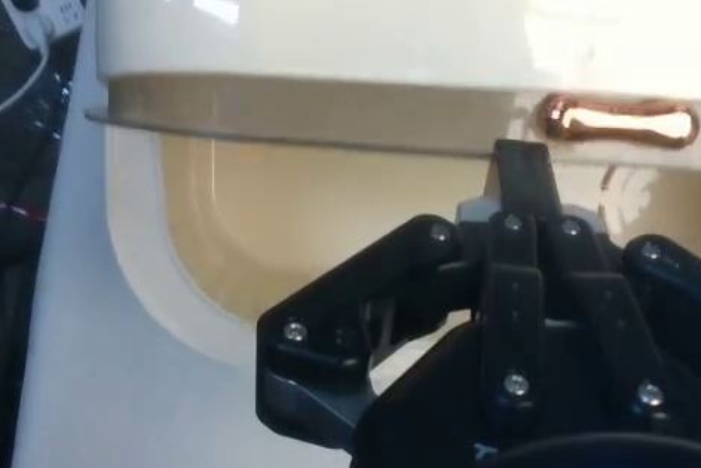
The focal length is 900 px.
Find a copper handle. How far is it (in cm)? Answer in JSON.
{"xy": [620, 121], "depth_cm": 24.7}
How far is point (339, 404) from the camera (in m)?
0.157
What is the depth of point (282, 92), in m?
0.245
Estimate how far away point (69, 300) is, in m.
0.539
